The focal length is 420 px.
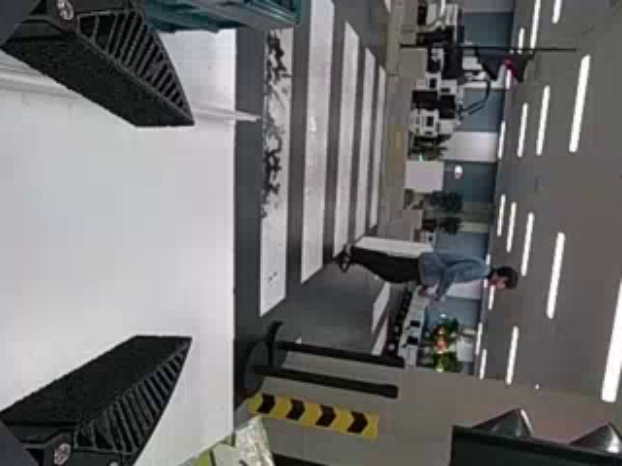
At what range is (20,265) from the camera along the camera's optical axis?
0.354 metres

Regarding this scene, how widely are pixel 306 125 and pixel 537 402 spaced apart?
7.997ft

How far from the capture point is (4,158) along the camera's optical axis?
33.3 cm

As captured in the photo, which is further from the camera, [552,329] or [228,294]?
[552,329]

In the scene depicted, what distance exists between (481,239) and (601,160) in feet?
31.297

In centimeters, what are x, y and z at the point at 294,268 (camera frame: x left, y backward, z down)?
(11.7, -317.8, 27.0)

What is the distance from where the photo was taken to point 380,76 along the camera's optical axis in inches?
219.37

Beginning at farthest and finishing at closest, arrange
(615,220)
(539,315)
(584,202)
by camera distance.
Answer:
1. (539,315)
2. (584,202)
3. (615,220)

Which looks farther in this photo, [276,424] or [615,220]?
[615,220]

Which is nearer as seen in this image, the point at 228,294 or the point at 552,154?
the point at 228,294

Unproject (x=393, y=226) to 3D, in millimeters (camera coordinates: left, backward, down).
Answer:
(-1479, -7435, -120)

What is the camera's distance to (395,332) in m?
9.510

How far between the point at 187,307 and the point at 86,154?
0.822 ft

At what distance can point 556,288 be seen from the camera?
18.770ft

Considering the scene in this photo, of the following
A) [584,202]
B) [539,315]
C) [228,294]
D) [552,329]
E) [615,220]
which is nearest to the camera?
[228,294]

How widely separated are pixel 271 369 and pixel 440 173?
22.973ft

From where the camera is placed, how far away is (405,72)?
6318 millimetres

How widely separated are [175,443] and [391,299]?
30.123ft

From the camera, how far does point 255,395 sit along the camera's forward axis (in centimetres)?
260.2

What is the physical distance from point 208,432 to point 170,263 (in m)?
0.297

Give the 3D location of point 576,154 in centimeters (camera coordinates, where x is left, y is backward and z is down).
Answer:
(-358.0, -541.3, -106.4)

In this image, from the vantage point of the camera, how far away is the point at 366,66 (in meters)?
4.761

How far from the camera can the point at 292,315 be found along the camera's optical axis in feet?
10.568
